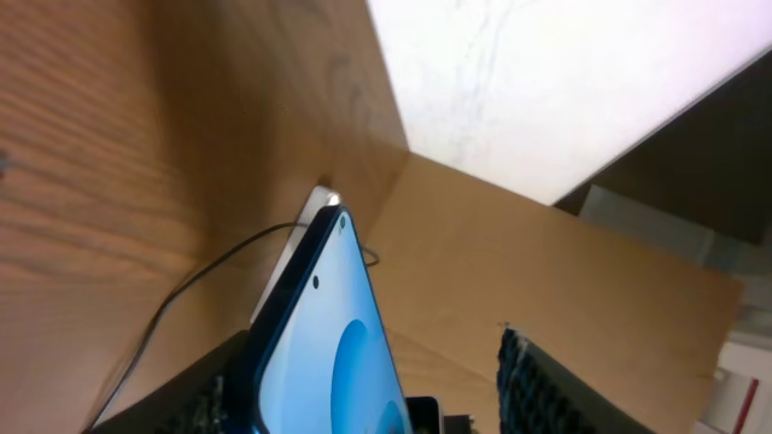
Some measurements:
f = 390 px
What's the range from the camera to the phone at column 317, row 361?
a: 19.5 cm b: 9.6 cm c: 39.7 cm
b: 9.6 cm
To aim at the phone at column 317, row 361, where should the TCP go, across and up or down?
1.7 cm left / 0.2 cm down.
